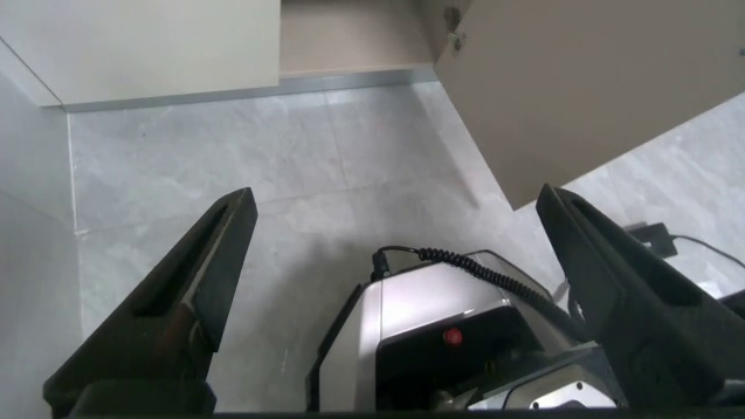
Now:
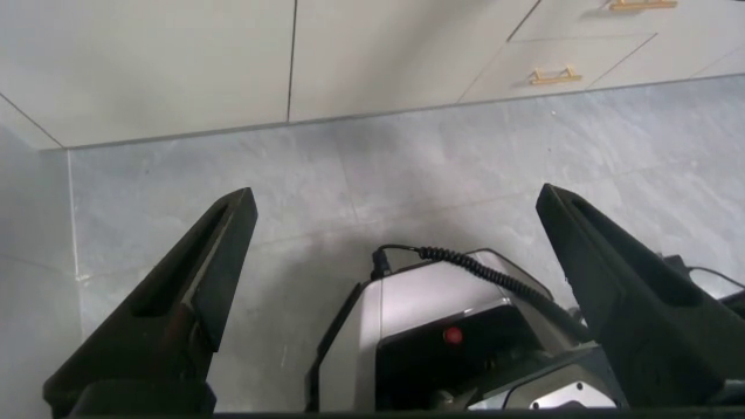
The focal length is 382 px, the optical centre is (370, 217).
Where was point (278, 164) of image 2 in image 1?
[271, 130]
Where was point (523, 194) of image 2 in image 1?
hidden
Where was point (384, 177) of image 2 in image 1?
[373, 144]
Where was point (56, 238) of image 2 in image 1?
[56, 192]
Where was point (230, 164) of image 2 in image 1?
[225, 129]
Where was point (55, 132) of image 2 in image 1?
[55, 86]
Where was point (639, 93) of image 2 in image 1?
hidden
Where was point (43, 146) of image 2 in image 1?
[45, 103]
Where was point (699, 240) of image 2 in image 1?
[684, 211]
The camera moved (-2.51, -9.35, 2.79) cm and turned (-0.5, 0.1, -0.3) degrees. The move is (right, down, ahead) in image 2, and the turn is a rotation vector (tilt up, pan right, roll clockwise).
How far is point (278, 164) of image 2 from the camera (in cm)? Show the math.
In image 1: (271, 130)
Lens distortion: small
Without the rotation = (271, 130) rotated by (0.5, -0.1, 0.3) degrees = (271, 126)
Disparity in y = 126 - 164 = -38 px
Pixels from centre = 126 - 217 = -91 px
Depth = (focal length * move down - pixels from centre * move ahead) / disparity = (382 * (-9.35) - (-91) * 2.79) / (-38) = (-3571.7 - (-253.89)) / (-38) = -3317.81 / (-38) = 87.3 cm
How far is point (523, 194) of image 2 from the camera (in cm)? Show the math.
In image 1: hidden, so can't triangulate
Estimated depth ≈ 100.3 cm
